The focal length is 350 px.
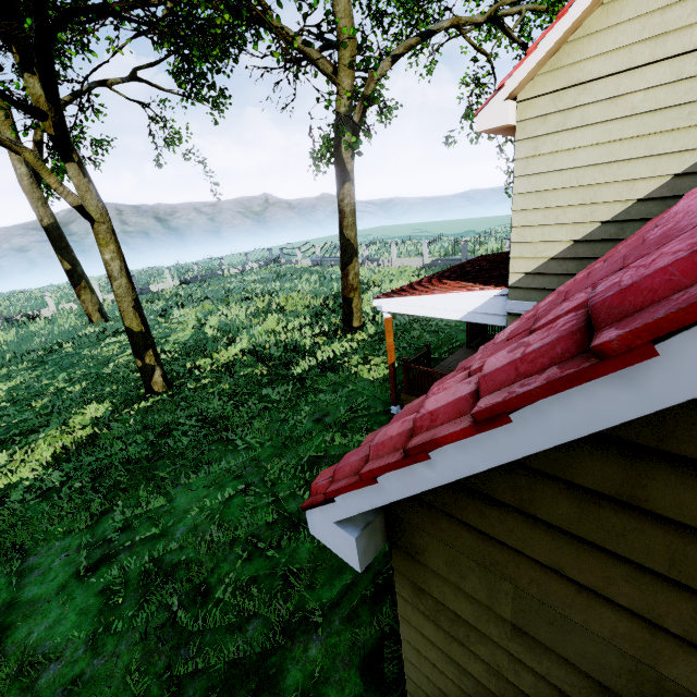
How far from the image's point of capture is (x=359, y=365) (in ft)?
40.5

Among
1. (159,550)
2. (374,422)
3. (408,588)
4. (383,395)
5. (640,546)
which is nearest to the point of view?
(640,546)

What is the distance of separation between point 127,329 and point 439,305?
1051 cm

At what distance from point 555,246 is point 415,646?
5483mm

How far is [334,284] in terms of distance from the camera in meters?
24.4

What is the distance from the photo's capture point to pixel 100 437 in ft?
32.8

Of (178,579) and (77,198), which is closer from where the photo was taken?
(178,579)

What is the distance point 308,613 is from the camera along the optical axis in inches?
195

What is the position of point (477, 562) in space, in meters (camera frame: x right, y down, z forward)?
(0.69, 1.14, 1.85)

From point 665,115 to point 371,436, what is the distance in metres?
5.22

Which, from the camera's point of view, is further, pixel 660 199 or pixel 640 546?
pixel 660 199

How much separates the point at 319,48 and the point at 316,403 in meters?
14.0

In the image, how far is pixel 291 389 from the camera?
1154 cm

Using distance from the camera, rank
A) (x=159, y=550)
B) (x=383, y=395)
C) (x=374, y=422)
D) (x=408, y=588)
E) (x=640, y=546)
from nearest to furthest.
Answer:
(x=640, y=546) → (x=408, y=588) → (x=159, y=550) → (x=374, y=422) → (x=383, y=395)

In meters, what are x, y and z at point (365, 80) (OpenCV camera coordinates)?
(0.78, -12.41, 16.11)

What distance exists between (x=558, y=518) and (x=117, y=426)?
12.2 metres

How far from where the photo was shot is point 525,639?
1.80 m

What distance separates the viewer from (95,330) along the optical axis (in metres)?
22.1

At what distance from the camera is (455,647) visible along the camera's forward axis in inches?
88.7

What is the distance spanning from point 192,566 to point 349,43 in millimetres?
15550

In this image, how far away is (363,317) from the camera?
56.7 feet

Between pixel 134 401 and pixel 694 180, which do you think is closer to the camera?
pixel 694 180

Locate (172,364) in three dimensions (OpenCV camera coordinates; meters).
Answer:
(-7.66, 0.69, 15.18)
